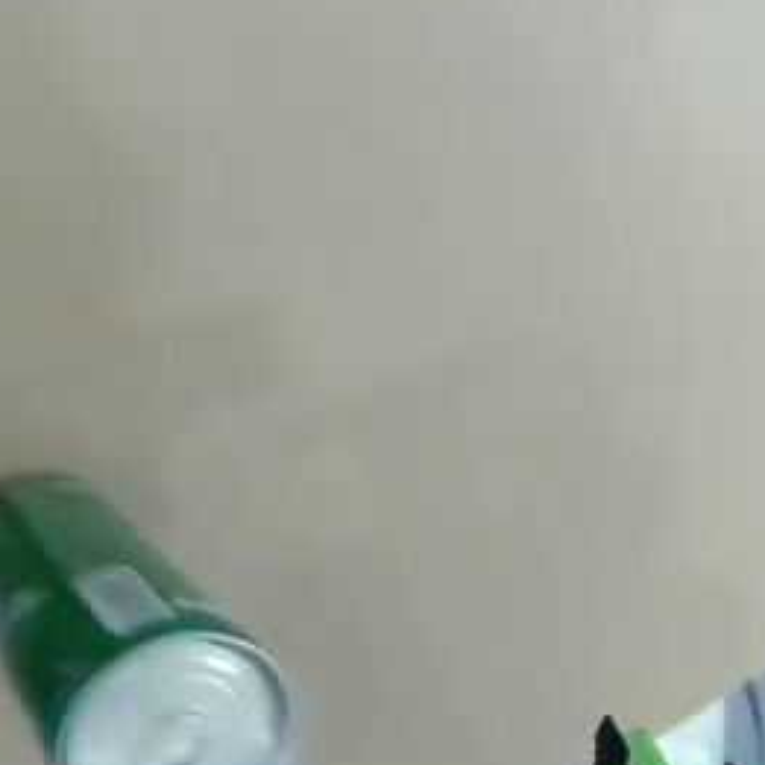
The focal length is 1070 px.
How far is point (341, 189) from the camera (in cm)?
33.7
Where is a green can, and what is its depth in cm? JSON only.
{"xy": [156, 701], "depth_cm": 21.3}
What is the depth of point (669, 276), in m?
0.405
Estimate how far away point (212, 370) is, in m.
0.337
